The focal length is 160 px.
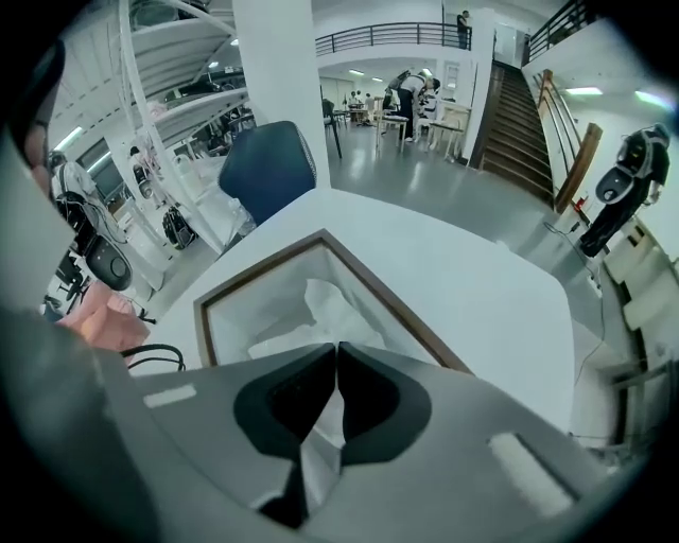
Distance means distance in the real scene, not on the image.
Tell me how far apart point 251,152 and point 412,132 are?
3.062 m

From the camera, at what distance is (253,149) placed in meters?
0.519

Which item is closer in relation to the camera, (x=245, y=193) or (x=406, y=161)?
(x=245, y=193)

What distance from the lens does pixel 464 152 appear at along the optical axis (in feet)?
5.025

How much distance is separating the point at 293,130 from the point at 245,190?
318mm

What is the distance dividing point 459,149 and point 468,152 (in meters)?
0.282

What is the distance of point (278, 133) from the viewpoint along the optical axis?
499 millimetres

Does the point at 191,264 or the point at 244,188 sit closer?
the point at 244,188

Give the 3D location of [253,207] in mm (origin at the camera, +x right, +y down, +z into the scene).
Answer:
(-395, -266, 654)

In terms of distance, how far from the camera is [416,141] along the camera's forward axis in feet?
7.667

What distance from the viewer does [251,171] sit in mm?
562

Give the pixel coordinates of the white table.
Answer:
(477, 287)

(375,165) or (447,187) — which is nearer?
(447,187)

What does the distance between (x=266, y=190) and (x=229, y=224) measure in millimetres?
327

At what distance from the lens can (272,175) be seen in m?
0.578

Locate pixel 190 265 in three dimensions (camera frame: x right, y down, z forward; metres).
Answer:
(-1.458, -0.001, 1.229)

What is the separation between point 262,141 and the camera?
509 millimetres

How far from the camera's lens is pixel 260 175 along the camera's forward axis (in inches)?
22.59
